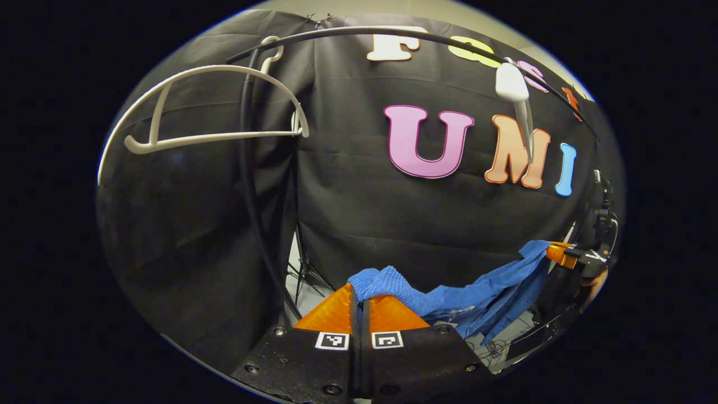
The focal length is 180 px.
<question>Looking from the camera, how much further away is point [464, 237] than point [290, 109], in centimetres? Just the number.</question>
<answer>8.2</answer>
